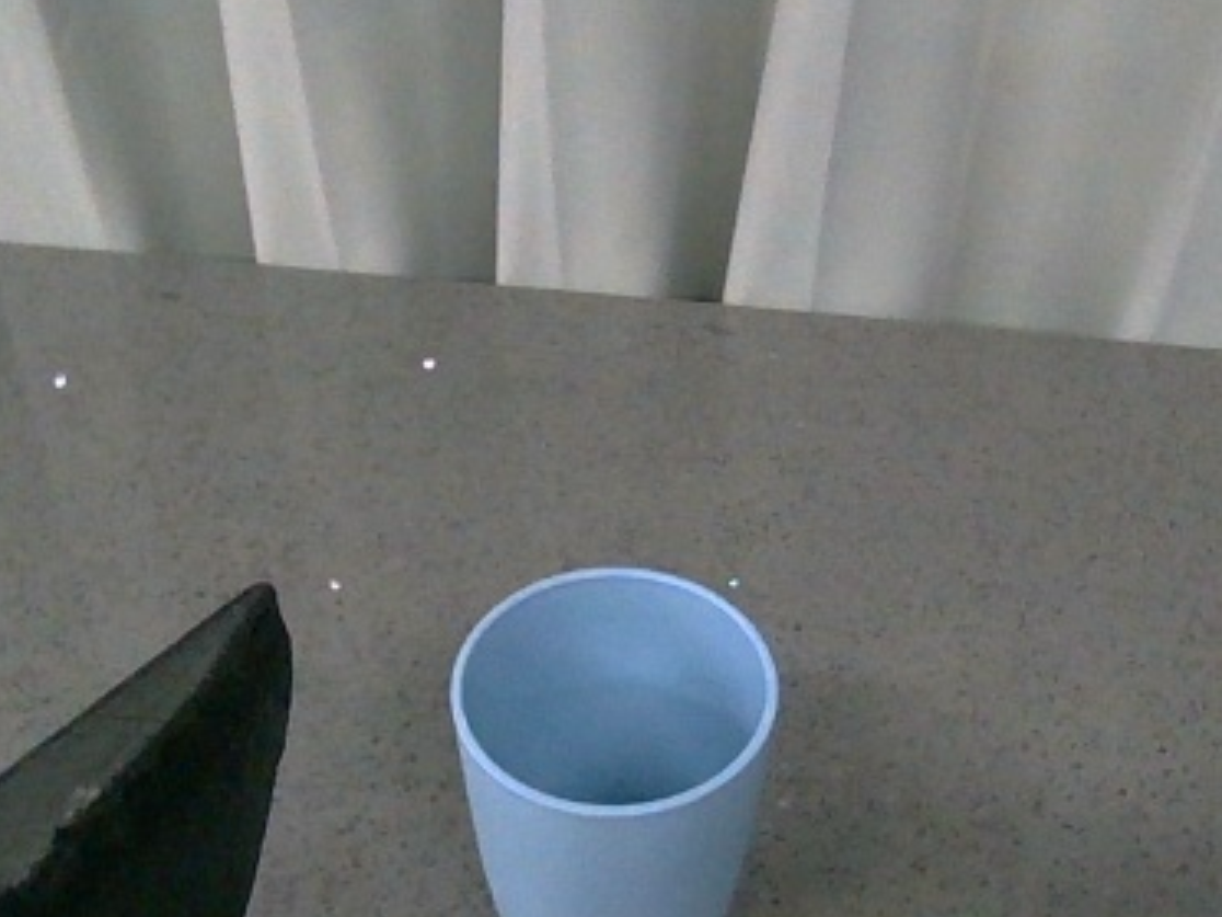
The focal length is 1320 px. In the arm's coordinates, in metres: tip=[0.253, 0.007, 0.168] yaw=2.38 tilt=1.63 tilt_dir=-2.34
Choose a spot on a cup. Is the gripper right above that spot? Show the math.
Cup: pixel (612, 695)
Spot straight below the gripper: below the picture
Offset right in the picture ≈ -0.027 m
Offset up in the picture ≈ 0.206 m
Picture right, in the arm's axes = (cos(yaw), sin(yaw)) = (cos(2.38), sin(2.38)) = (-0.724, 0.690)
Picture up, in the arm's axes = (-sin(yaw), cos(yaw)) = (-0.690, -0.724)
Move = offset right * picture right + offset up * picture up = -0.027 * (-0.724, 0.690) + 0.206 * (-0.690, -0.724) = (-0.123, -0.168) m
Goal = tip + move = (0.253, 0.007) + (-0.123, -0.168) = (0.130, -0.161) m
Distance to move = sqrt((-0.123)^2 + (-0.168)^2) = 0.208 m
Lined up (within 0.02 m)? 0.208 >= 0.02, so no
